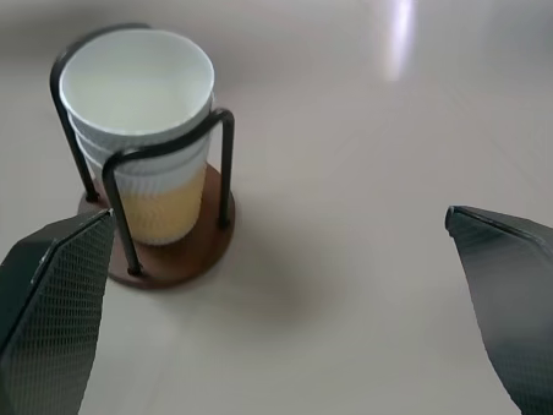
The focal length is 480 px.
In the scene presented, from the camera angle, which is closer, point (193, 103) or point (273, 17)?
point (193, 103)

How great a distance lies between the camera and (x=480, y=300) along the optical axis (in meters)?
0.095

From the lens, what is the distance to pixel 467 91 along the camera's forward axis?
1.299 feet

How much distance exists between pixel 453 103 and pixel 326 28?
0.129 m

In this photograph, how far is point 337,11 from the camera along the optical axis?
44.3 cm

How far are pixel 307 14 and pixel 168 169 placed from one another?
28.4 cm

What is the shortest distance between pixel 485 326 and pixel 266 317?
0.649 ft

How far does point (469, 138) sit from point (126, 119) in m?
0.265

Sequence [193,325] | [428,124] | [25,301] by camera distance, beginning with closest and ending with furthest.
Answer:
[25,301], [193,325], [428,124]

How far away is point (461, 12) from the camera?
0.457 m

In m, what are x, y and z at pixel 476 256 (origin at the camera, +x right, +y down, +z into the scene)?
(0.038, 0.009, 0.096)

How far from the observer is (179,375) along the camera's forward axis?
260 mm

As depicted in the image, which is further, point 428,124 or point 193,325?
point 428,124

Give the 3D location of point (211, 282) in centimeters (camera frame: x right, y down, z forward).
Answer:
(-3.9, 4.4, 28.9)

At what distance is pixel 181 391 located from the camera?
0.257 metres

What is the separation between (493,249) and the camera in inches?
3.55

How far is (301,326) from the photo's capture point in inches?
11.05

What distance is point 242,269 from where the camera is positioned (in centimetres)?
29.5

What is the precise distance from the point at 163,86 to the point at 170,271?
11.8 centimetres

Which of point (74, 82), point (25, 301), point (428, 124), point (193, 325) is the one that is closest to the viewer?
point (25, 301)

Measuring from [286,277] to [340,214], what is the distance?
58 mm

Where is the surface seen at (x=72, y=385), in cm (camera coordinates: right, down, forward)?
(-3.2, 2.8, 7.6)

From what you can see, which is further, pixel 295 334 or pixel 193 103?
pixel 295 334
